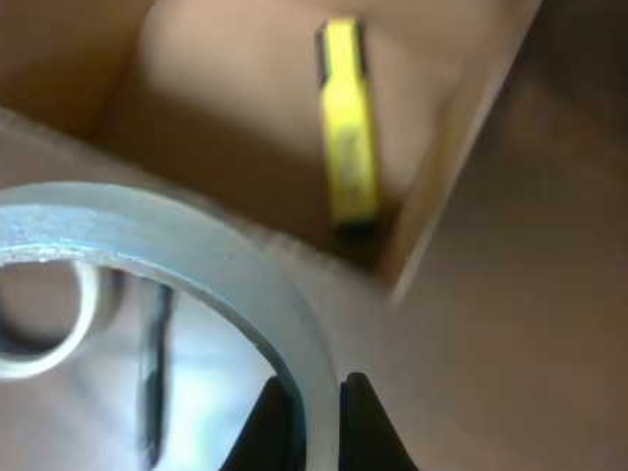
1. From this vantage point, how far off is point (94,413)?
Point (94,413) is at a depth of 27.3 cm.
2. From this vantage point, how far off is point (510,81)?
Point (510,81) is at a depth of 26.1 cm.
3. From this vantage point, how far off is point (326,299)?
Point (326,299) is at a depth of 26.6 cm.
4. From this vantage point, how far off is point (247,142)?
Point (247,142) is at a depth of 26.8 cm.
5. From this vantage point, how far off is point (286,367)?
Point (286,367) is at a depth of 8.6 cm.
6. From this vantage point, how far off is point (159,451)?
Point (159,451) is at a depth of 27.1 cm.
